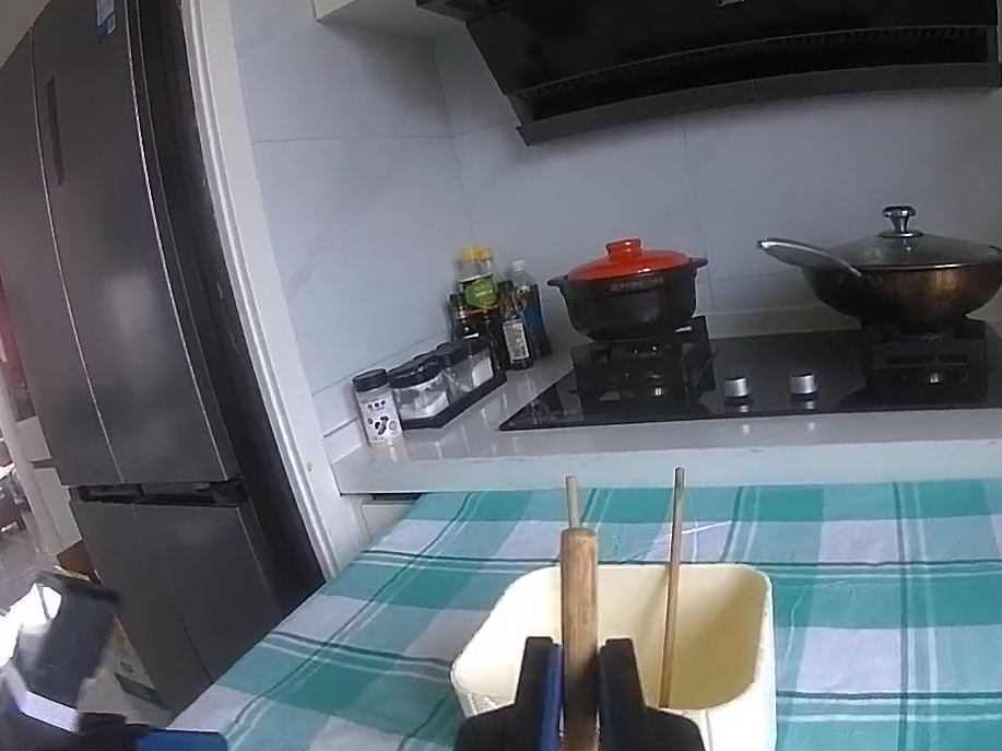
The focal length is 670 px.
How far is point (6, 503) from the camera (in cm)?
389.7
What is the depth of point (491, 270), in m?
1.34
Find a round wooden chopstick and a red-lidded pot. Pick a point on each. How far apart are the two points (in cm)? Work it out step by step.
Round wooden chopstick: pixel (576, 542), depth ≈ 14.0 cm
Red-lidded pot: pixel (637, 291), depth ≈ 95.3 cm
Difference in the image plane ≈ 29.9 cm
Depth difference = 95.3 - 14.0 = 81.3 cm
Total distance = √(difference in the image plane² + depth difference²) = √(29.9² + 81.3²) = 86.6 cm
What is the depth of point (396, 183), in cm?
111.6
